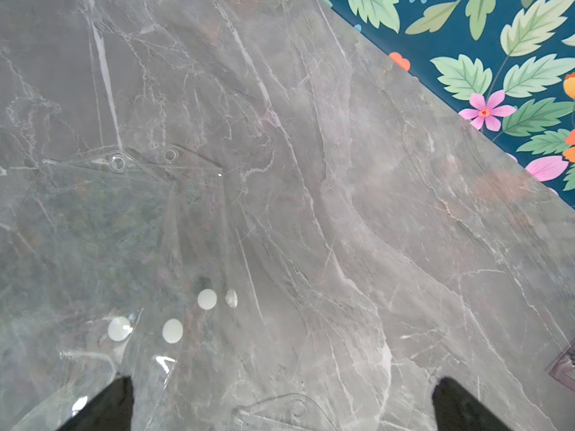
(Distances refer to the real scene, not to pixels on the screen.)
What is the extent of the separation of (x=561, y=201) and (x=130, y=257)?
0.544 metres

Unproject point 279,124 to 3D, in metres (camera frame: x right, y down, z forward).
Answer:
(-0.008, -0.079, 0.285)

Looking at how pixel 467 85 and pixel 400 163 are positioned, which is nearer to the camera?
pixel 400 163

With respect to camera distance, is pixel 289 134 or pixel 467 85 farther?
pixel 467 85

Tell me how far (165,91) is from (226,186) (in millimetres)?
90

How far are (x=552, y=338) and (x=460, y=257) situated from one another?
13.6 centimetres

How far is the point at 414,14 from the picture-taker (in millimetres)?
373

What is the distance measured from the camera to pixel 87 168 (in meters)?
0.211

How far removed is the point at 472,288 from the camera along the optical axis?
0.307 m

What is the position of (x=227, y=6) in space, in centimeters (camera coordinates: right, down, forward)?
(-6.0, -19.7, 31.2)

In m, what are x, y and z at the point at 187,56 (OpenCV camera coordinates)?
(-0.088, -0.131, 0.272)

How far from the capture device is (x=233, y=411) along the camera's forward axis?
194mm

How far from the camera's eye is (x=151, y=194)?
22.0cm

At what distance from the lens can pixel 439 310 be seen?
0.282 metres

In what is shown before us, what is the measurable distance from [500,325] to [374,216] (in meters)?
0.167

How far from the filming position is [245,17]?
1.037 feet

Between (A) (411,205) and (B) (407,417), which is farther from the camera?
(A) (411,205)

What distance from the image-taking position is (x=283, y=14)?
0.340m

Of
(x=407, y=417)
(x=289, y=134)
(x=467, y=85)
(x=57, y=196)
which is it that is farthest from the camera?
(x=467, y=85)

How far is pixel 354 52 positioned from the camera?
0.365m

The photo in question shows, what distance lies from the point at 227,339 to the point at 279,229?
0.284 feet

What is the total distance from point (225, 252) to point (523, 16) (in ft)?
1.283

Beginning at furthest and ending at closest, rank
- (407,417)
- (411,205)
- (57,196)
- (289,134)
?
(411,205) > (289,134) > (407,417) > (57,196)
